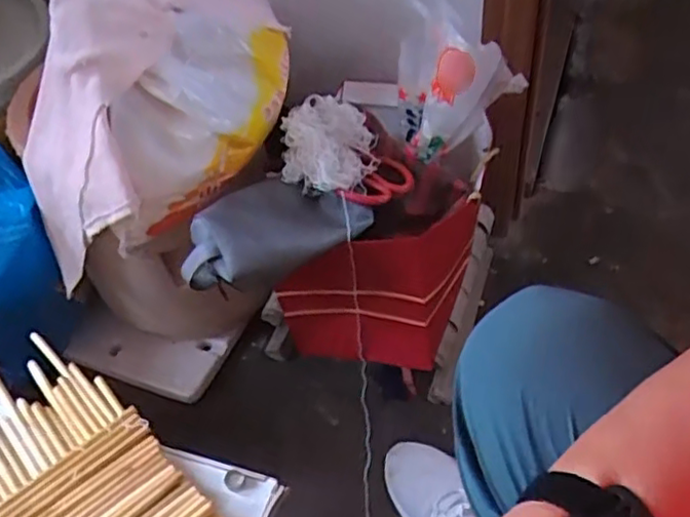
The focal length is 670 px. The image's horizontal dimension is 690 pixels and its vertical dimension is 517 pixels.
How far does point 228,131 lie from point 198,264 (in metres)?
0.136

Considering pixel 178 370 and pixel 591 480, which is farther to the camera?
pixel 178 370

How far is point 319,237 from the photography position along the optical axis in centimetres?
68.5

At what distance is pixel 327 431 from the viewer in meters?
0.937

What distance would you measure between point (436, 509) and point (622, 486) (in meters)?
0.498

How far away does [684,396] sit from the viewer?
34.2 cm

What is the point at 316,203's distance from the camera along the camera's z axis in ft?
2.355

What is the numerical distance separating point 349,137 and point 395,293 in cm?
18.0

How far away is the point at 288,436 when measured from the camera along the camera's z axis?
93.5 cm

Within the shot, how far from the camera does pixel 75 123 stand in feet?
2.235

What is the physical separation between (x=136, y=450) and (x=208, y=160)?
0.289m

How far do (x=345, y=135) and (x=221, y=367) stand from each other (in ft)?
1.369

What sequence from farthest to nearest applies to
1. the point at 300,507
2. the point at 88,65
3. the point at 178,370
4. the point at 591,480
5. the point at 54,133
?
the point at 178,370 → the point at 300,507 → the point at 54,133 → the point at 88,65 → the point at 591,480

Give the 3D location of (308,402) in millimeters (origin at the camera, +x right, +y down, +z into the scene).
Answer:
(-51, 205, 958)

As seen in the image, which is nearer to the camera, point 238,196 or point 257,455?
point 238,196

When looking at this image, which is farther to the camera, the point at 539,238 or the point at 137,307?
the point at 539,238

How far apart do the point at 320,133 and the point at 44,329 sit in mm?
530

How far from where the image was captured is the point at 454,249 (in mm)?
700

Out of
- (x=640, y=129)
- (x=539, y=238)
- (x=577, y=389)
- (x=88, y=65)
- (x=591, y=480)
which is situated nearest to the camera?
(x=591, y=480)

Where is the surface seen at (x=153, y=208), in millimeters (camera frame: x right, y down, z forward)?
(-199, -52, 712)

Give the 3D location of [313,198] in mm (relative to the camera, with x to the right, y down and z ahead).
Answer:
(-33, -64, 721)

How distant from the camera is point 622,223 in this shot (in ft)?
3.844

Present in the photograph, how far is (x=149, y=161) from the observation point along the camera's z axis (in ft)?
2.231
